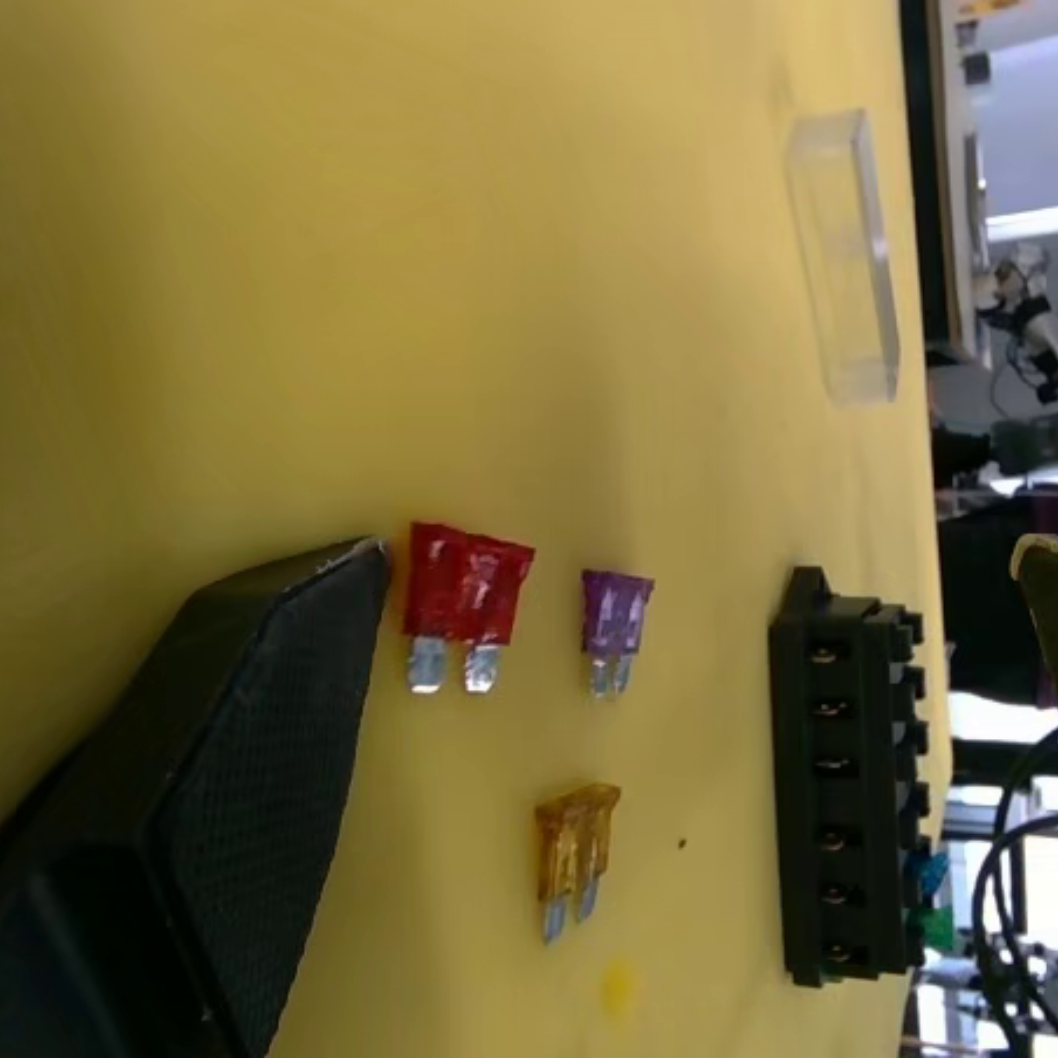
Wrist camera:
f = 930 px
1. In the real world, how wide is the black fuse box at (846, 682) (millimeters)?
35 millimeters.
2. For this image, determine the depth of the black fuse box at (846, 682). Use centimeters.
22.8 centimeters.
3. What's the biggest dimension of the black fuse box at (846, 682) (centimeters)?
9.4 centimeters.
